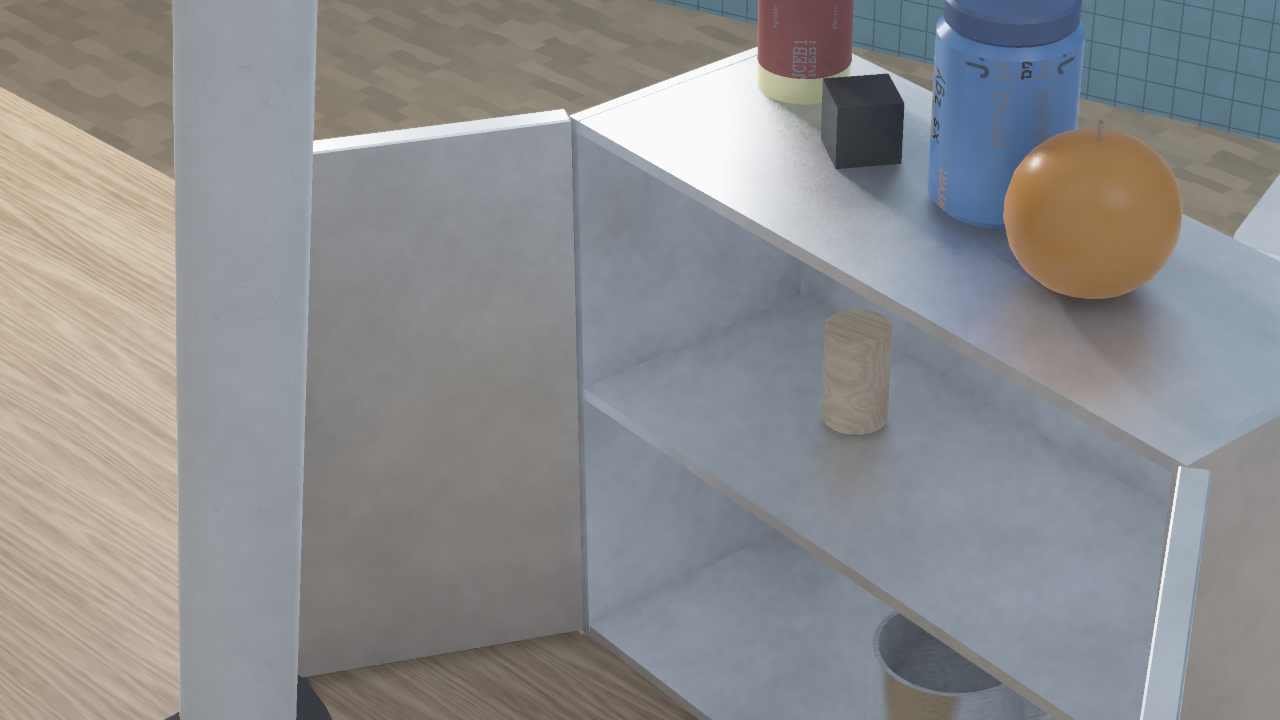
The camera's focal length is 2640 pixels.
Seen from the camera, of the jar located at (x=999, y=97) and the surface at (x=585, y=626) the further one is the surface at (x=585, y=626).
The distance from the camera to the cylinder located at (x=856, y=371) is 1.42 meters.
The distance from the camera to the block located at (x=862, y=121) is 1.34 meters.
